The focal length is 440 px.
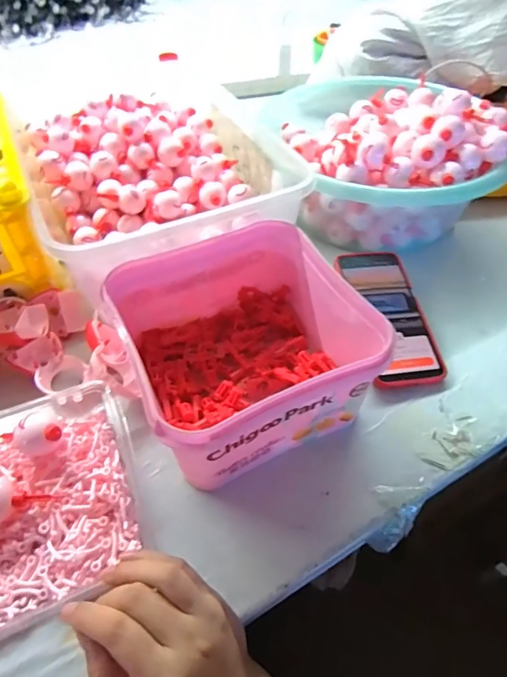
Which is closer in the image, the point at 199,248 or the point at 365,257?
the point at 199,248

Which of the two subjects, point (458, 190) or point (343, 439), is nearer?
point (343, 439)

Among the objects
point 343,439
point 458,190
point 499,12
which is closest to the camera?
point 343,439

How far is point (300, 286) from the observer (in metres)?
0.449

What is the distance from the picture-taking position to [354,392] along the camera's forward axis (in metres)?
0.356

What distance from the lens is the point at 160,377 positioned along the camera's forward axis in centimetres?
40.9

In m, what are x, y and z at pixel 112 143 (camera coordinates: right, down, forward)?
(-0.186, -0.257, 0.591)

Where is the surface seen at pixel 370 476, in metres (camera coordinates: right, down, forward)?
(0.101, 0.119, 0.379)

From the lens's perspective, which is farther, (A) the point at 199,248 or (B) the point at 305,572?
(A) the point at 199,248

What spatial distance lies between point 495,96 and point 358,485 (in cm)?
76.5

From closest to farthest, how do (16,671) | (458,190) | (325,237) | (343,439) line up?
(16,671)
(343,439)
(458,190)
(325,237)

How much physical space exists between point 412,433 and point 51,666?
0.331 metres

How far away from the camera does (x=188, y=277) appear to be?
16.90 inches

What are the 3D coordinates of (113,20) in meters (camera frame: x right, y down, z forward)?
(-0.386, -0.876, 1.239)

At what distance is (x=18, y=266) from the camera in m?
0.459

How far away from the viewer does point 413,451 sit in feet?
1.291

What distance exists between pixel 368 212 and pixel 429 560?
0.653 meters

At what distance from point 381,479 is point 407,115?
512mm

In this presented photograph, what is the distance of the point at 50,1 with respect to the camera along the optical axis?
3.794ft

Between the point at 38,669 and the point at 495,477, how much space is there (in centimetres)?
76.3

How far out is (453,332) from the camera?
48.1 centimetres

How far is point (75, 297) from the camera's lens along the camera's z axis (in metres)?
0.479

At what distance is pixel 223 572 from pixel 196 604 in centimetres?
7.3
